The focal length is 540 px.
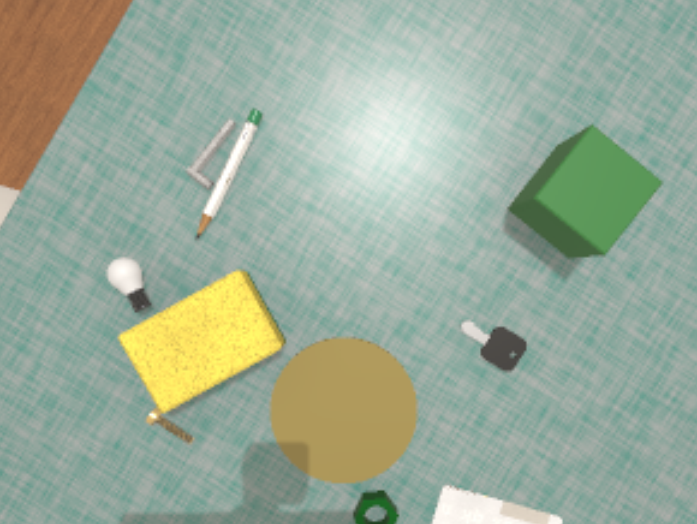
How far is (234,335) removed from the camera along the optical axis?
0.331 m

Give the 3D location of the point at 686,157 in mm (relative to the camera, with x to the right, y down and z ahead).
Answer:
(226, -69, 367)

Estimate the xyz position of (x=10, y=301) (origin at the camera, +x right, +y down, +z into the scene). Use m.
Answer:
(-0.223, 0.027, 0.361)

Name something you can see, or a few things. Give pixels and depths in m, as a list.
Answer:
- coaster (344, 409): 0.356 m
- sponge (203, 340): 0.330 m
- bolt (169, 426): 0.351 m
- bulb (128, 282): 0.344 m
- key (498, 344): 0.359 m
- pencil (229, 169): 0.357 m

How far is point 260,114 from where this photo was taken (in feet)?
1.177

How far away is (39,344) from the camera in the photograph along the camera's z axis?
1.181 feet

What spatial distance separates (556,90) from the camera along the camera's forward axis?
36.7cm

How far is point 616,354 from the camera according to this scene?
1.190 ft

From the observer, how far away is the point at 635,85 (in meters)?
0.368

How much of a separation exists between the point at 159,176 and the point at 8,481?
0.751 feet

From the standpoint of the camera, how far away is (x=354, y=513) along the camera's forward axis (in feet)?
1.160

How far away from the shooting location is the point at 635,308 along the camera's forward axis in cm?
36.4
